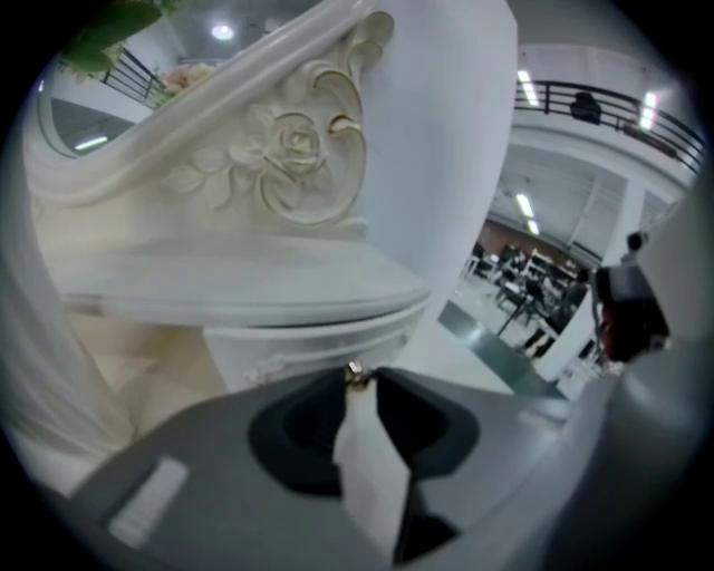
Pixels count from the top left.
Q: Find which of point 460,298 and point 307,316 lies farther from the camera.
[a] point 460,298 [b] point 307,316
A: a
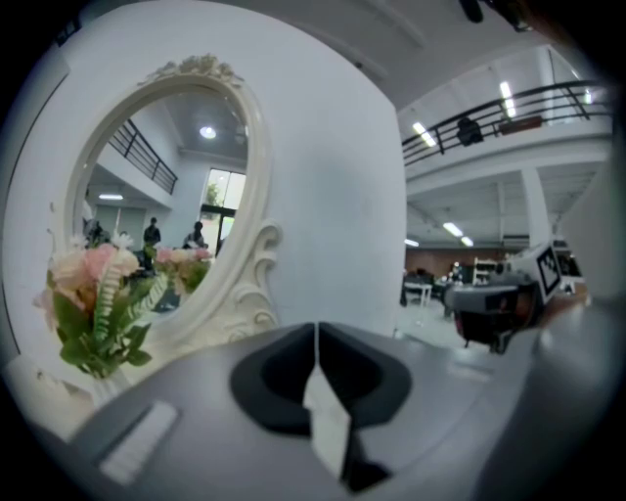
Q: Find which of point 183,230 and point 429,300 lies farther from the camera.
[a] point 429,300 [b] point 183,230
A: a
